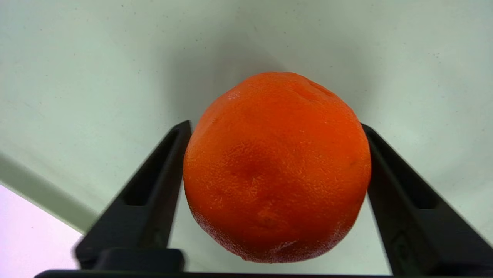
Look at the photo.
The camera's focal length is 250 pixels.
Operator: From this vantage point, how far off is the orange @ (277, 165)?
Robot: 6.7 centimetres
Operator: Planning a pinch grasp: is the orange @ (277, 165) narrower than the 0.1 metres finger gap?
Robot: yes
